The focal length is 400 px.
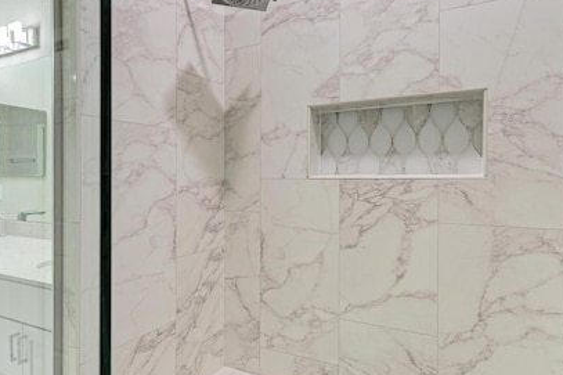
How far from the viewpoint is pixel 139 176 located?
1.32 metres

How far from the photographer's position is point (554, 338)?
3.71ft

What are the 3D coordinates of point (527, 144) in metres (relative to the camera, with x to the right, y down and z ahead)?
(0.73, -0.13, 1.15)

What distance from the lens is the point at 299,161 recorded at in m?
1.53

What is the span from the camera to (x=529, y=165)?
115 cm

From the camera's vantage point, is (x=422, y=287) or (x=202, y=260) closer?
(x=422, y=287)

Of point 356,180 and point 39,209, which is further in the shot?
point 356,180

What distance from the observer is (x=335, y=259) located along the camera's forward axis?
4.82ft

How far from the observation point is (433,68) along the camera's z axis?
127 centimetres

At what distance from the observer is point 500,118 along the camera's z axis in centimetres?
119

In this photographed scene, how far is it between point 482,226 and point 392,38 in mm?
683

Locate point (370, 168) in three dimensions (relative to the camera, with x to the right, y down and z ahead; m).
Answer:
(0.33, -0.07, 1.47)

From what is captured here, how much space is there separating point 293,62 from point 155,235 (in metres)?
0.80

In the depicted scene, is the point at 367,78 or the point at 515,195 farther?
the point at 367,78

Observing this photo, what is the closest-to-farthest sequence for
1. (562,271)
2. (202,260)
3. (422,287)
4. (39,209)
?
(39,209)
(562,271)
(422,287)
(202,260)

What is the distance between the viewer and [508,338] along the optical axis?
1.19 meters

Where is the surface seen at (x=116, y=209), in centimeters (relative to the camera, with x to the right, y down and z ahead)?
(-50, 7, 126)

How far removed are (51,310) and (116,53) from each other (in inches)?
36.3

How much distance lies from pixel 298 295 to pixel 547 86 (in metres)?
1.09

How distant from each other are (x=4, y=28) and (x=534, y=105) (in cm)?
127

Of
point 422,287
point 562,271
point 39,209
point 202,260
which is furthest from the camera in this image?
point 202,260

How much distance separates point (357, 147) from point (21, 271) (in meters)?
1.13

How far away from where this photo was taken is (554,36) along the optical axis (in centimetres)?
110
